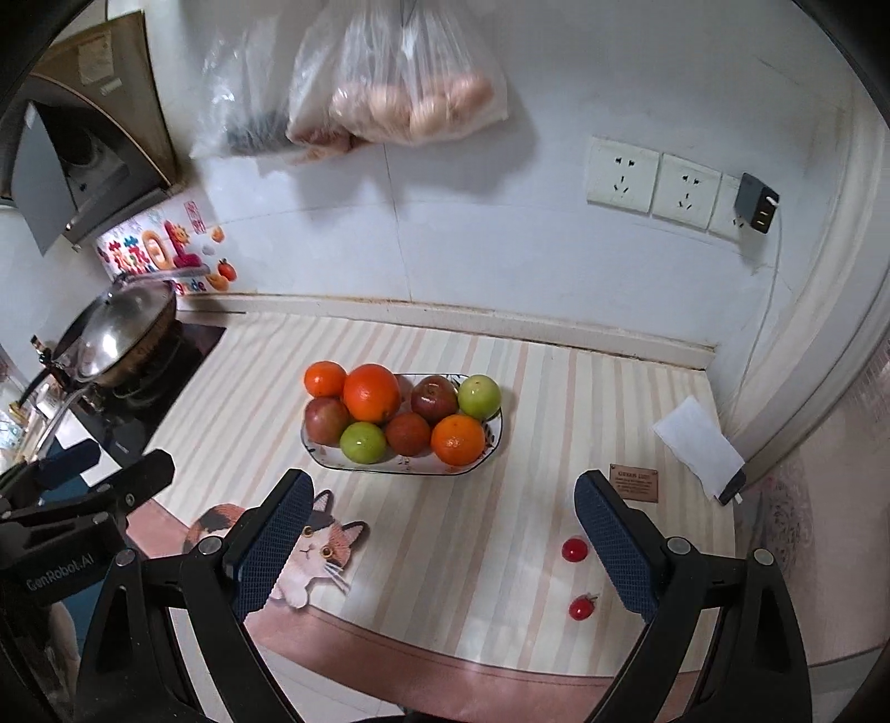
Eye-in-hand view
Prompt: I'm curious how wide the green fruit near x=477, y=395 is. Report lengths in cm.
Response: Something like 5.4 cm.

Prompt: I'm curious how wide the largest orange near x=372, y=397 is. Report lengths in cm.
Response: Something like 7.6 cm.

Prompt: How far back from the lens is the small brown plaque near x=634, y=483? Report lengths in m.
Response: 0.385 m or so.

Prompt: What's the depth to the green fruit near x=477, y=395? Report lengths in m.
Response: It's about 0.413 m away.

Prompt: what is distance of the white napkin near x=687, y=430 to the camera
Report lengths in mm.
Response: 405 mm or so.

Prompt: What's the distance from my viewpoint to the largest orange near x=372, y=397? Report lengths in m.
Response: Depth: 0.426 m.

